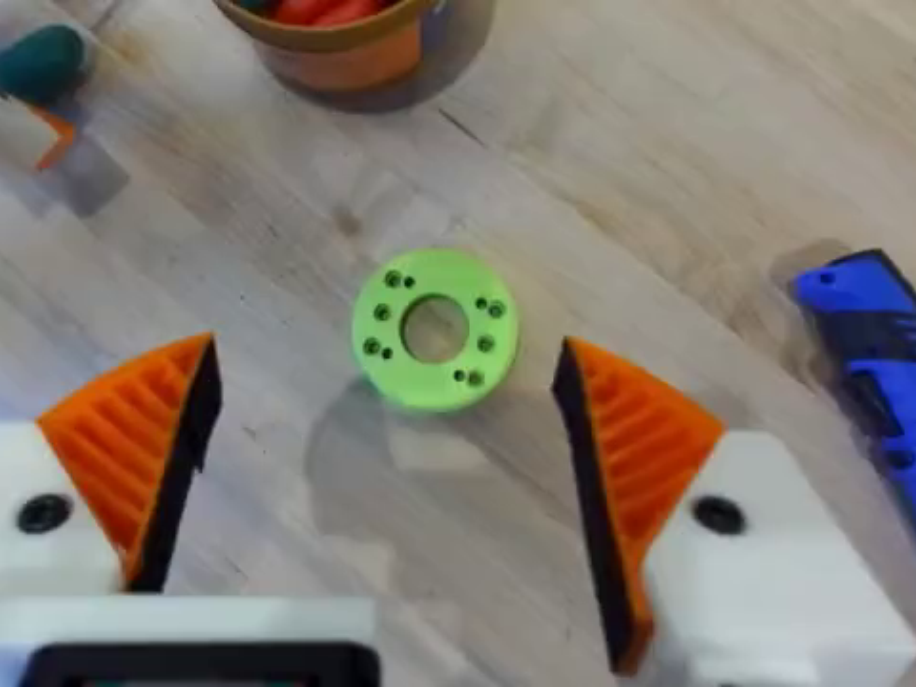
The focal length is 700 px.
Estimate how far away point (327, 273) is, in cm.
40.2
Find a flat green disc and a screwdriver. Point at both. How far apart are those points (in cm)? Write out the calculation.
Flat green disc: at (436, 329), depth ~ 38.8 cm
Screwdriver: at (895, 382), depth ~ 33.3 cm
Gap across the image ~ 21.6 cm
Depth gap = 38.8 - 33.3 = 5.5 cm
Straight-line distance = sqrt(gap across the image**2 + depth gap**2) = sqrt(21.6**2 + 5.5**2) = 22.3 cm
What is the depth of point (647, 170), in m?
0.390
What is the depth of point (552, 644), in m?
0.369
